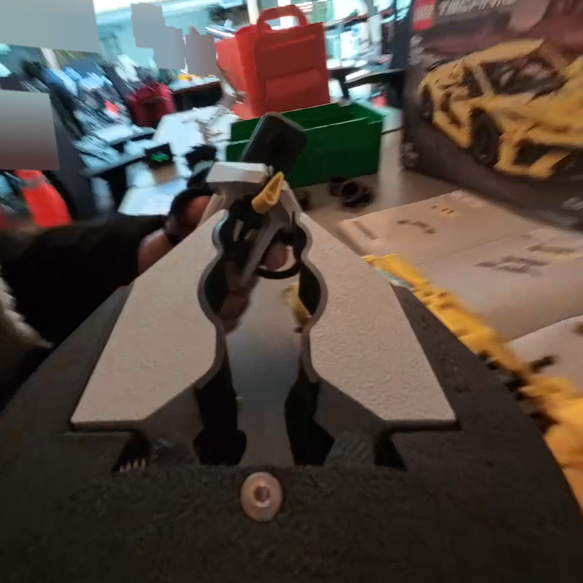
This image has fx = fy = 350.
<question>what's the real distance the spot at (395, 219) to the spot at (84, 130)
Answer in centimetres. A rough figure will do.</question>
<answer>about 434 centimeters</answer>
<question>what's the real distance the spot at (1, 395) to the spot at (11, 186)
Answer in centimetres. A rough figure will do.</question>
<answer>about 379 centimeters</answer>
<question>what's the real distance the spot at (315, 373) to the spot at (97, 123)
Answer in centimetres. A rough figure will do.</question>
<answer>about 537 centimeters</answer>
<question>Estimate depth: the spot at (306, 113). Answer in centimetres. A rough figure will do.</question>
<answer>about 73 centimeters</answer>
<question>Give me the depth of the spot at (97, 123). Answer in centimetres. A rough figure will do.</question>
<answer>about 424 centimeters</answer>
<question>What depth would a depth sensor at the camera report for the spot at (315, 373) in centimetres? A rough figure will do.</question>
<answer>about 7 centimeters</answer>
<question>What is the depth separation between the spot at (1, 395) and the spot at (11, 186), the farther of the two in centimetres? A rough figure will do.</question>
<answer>about 274 centimeters</answer>
